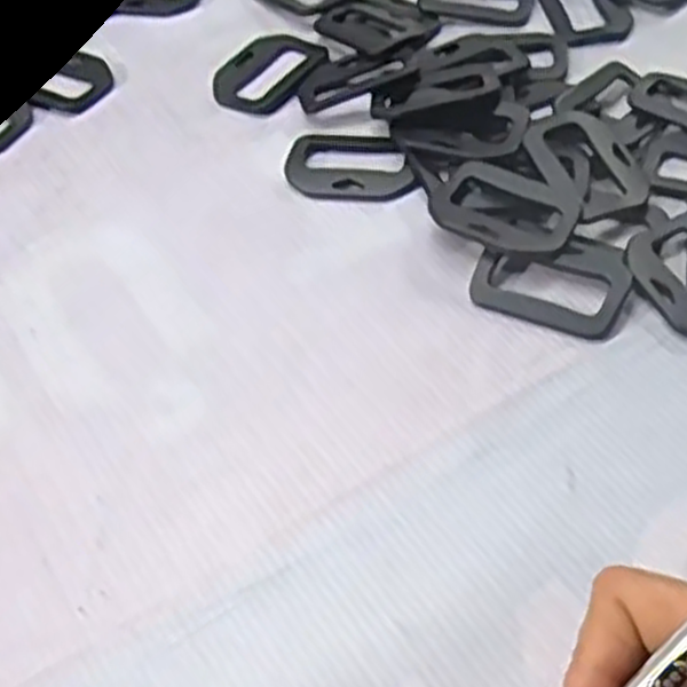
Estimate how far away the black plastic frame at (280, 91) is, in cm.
46.7
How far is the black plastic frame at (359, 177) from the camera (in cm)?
41.9
